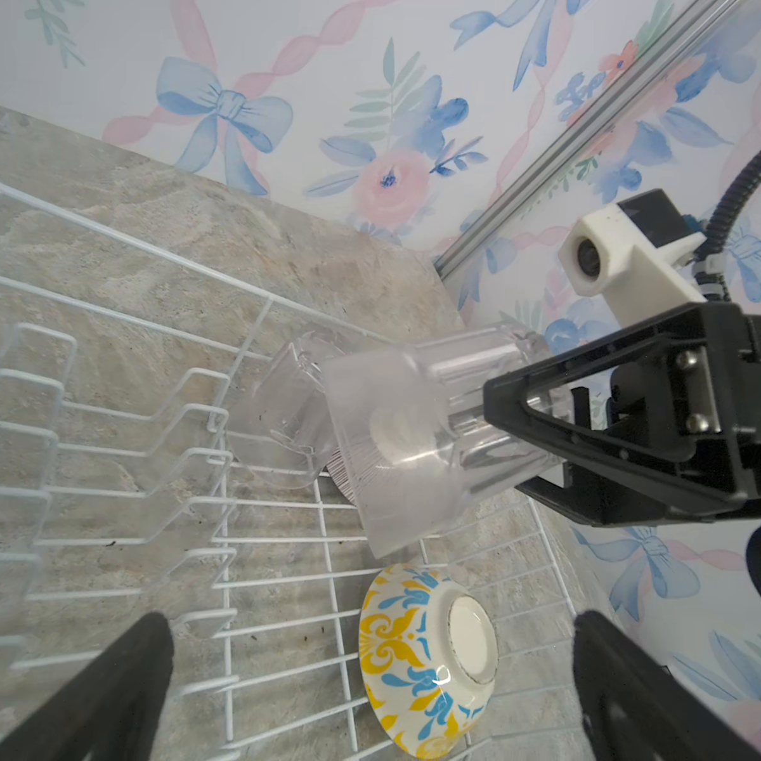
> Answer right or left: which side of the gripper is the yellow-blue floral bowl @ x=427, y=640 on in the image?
right
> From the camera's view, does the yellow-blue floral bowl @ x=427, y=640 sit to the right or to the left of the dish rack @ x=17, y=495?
right
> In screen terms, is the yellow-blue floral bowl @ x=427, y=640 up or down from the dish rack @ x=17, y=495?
down
